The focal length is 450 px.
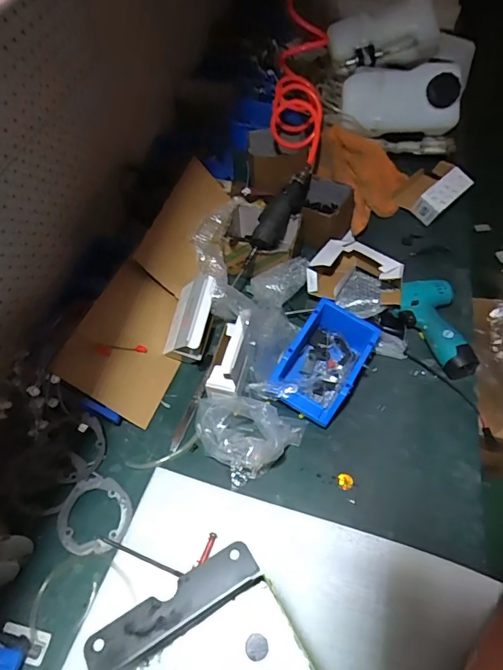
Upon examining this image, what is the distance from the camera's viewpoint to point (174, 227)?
0.82 metres

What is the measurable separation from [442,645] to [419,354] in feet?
1.43

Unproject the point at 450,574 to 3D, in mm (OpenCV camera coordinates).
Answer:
(243, 294, 556)

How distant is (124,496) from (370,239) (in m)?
0.68

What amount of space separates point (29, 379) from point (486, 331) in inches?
48.92

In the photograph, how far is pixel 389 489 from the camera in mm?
674

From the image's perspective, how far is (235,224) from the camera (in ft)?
3.00

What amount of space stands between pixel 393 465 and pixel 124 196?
2.389ft

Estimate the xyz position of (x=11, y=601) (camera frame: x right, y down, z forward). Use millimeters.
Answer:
(-324, 359, 613)

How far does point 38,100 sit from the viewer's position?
0.68 m

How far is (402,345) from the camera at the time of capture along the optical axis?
2.604ft

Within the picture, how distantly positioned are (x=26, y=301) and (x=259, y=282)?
0.41 m

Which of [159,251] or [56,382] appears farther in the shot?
[159,251]

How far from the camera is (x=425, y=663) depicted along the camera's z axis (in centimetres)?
51.6

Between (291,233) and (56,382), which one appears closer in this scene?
(56,382)

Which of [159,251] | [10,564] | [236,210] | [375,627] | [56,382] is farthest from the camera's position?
[236,210]

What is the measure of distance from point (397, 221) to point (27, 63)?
2.368 feet

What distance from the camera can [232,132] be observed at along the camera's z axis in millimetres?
1049

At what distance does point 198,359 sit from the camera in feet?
2.56

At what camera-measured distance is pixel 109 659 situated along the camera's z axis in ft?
1.04

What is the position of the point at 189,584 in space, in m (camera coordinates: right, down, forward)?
(-0.047, 0.189, 0.344)

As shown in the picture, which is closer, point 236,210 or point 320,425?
point 320,425

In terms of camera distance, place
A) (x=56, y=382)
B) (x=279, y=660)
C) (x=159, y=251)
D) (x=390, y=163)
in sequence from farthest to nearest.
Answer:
(x=390, y=163), (x=159, y=251), (x=56, y=382), (x=279, y=660)
